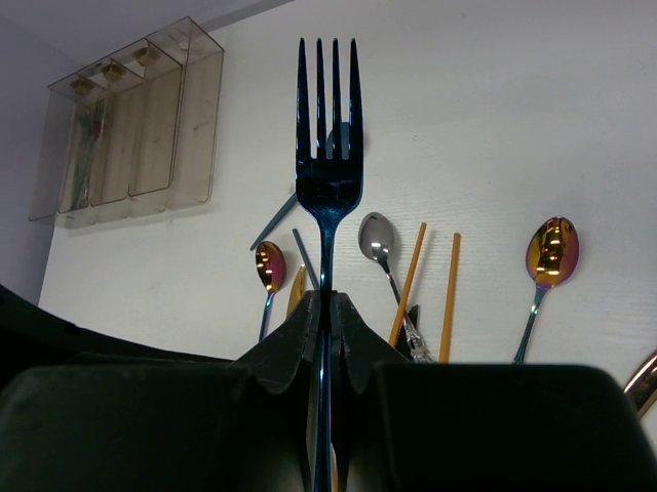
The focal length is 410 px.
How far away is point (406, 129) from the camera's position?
0.393m

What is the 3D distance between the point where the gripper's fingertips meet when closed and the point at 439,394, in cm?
11.7

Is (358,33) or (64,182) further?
(64,182)

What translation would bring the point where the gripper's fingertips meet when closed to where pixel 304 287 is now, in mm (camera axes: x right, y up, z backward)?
(-21, -23, -263)

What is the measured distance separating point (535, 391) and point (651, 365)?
1.031ft

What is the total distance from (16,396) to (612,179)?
36.5 centimetres

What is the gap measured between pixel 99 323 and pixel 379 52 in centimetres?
50.6

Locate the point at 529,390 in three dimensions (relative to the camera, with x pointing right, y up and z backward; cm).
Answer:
(1.6, -1.2, -3.2)

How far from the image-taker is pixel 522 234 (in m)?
0.323

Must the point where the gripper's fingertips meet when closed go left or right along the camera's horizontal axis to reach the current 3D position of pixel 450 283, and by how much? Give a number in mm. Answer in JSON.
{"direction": "right", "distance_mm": 105}

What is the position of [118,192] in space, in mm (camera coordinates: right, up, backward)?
(-309, 78, -603)

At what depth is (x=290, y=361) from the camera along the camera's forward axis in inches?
3.24

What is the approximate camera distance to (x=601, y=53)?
1.057 feet

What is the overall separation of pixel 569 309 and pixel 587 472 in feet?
1.035

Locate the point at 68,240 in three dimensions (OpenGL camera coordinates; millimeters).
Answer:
(-413, 7, -645)

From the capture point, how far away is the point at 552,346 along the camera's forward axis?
297 mm

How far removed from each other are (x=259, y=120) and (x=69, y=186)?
0.397 m

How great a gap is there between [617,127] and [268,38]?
1.323 ft

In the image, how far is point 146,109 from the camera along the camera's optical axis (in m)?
0.612

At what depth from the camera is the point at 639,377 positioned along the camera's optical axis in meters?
0.266

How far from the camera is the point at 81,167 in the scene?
665 mm

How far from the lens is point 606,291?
288 mm

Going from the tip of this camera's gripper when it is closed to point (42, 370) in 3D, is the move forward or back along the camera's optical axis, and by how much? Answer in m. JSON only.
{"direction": "back", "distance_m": 0.114}

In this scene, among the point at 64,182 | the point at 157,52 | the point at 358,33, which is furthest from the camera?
the point at 64,182

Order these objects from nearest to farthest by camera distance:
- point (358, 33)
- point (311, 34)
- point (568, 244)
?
point (568, 244) → point (358, 33) → point (311, 34)

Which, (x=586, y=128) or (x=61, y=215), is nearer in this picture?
(x=586, y=128)

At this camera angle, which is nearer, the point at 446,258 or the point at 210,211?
the point at 446,258
